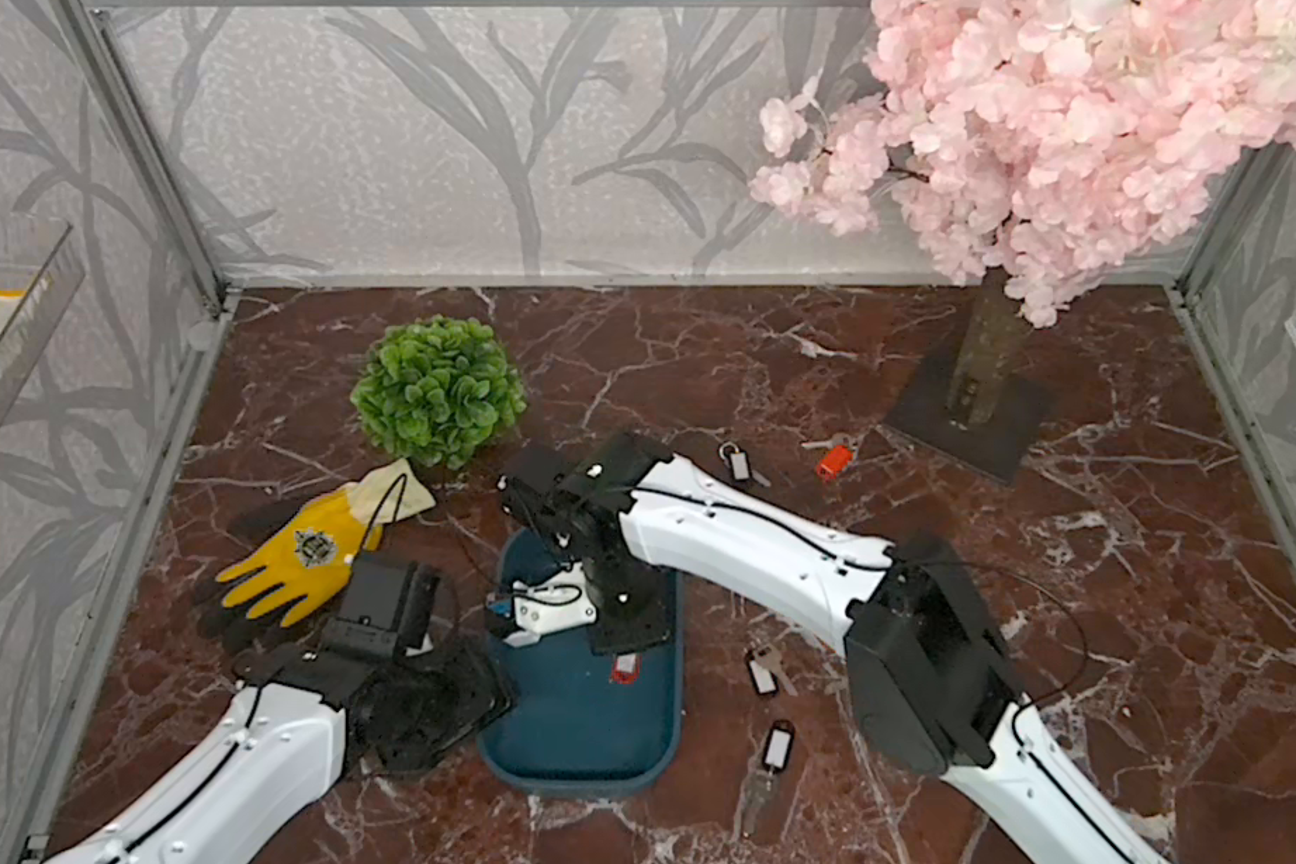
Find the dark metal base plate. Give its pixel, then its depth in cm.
(1002, 443), 108.4 cm
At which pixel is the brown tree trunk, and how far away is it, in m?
(973, 394), 1.054 m
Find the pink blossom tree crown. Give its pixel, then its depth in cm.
(1047, 107), 67.0 cm
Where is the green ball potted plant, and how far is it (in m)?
(442, 391), 0.957 m
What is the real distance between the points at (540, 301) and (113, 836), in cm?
80.8
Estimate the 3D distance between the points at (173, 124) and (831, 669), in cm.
87.2
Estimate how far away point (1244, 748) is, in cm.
88.5
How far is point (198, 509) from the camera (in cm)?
104.1
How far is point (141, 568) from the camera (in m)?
1.007
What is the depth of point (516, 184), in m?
1.172
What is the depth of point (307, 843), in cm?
83.2
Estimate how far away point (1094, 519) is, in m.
1.032
